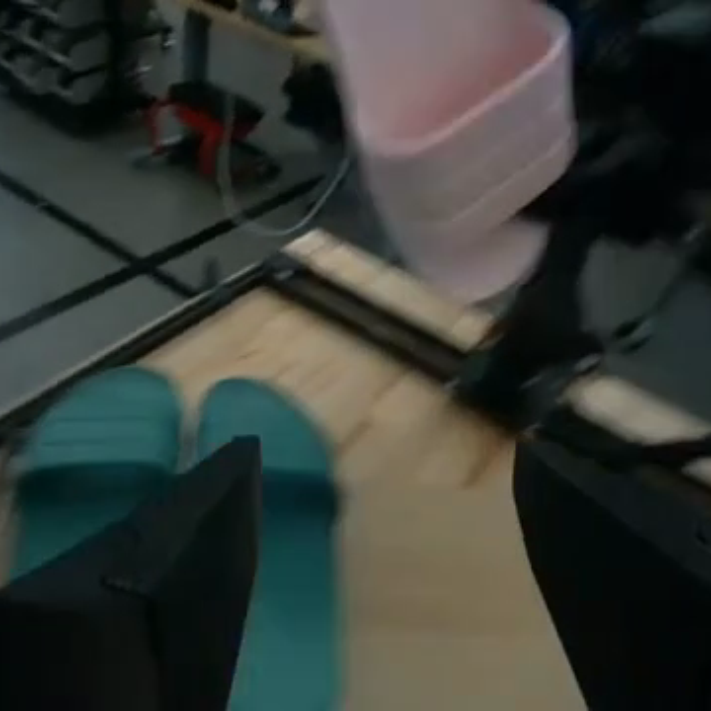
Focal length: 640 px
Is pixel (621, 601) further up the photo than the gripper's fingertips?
no
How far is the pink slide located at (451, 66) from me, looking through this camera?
295 millimetres
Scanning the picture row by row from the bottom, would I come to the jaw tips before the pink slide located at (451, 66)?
yes
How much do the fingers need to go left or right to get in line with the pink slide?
45 millimetres to the right
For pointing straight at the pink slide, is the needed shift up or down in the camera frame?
up
